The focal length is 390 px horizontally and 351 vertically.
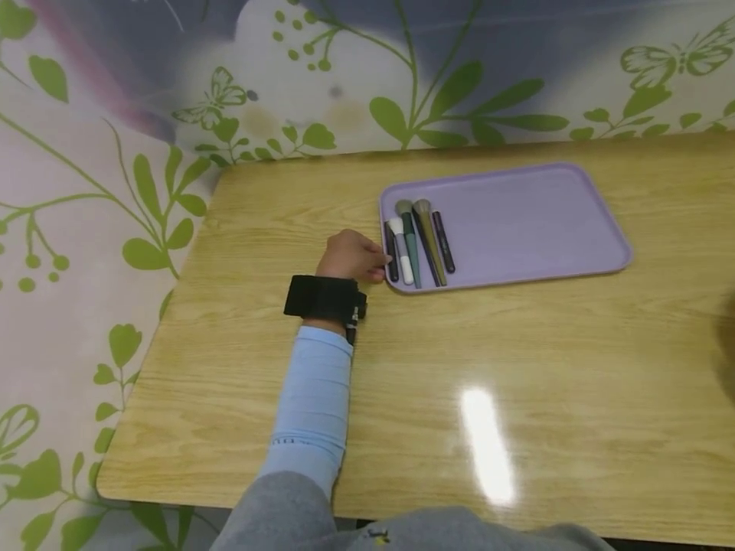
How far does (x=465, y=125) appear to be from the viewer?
0.57m

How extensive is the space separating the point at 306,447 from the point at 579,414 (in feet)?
0.89

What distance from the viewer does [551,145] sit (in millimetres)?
638

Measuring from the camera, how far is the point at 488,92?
20.35 inches

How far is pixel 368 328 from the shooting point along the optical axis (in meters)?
0.48

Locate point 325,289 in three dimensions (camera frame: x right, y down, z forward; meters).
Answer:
(-0.045, 0.017, 0.410)

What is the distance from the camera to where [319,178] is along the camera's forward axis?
680 millimetres

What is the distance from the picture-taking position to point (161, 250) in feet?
1.74

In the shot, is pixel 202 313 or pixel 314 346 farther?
pixel 202 313

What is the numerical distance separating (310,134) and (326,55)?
15.2cm

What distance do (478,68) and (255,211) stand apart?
0.40m

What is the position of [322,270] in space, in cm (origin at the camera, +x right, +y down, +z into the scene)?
(-5.0, -0.7, 43.4)

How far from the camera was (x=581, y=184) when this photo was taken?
1.793ft

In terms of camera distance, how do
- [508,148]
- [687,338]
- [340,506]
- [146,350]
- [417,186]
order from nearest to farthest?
[340,506]
[687,338]
[146,350]
[417,186]
[508,148]

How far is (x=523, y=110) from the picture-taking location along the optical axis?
536 millimetres

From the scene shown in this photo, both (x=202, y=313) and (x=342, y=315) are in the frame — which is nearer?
(x=342, y=315)

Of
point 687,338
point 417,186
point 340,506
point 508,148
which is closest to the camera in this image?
point 340,506

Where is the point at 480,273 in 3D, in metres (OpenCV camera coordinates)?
(0.145, -0.002, 0.497)

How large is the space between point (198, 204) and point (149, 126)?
0.14 metres

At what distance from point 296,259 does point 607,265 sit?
0.41 m

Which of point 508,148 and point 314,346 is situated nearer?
point 314,346

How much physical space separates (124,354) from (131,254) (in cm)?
13.7

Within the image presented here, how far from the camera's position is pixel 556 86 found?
0.50 m
